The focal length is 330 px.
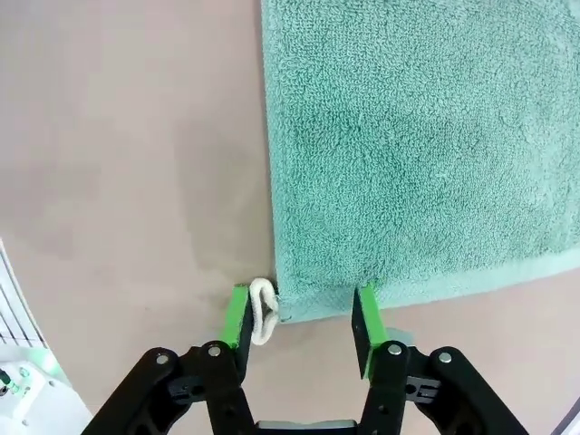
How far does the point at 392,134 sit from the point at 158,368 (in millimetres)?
125

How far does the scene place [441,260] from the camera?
0.518 ft

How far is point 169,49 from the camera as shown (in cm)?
10.9

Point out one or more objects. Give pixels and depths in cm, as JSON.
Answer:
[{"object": "towel", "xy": [417, 135], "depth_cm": 13.2}]

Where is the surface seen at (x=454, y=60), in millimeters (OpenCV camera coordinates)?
(71, -72, 119)

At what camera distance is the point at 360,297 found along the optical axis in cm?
13.8

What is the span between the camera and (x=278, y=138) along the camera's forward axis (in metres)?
0.13

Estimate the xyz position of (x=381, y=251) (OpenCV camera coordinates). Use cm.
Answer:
(4.2, 1.3, 15.1)

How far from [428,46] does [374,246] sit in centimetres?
9.3

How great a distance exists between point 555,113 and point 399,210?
11.3 centimetres

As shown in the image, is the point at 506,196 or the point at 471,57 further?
the point at 506,196

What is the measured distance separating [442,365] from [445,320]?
0.310 feet

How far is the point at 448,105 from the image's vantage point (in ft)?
0.42

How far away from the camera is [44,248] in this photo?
135mm

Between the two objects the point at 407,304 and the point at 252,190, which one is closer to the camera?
the point at 252,190

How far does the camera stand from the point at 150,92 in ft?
0.38

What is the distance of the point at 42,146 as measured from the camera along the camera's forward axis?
11.6cm
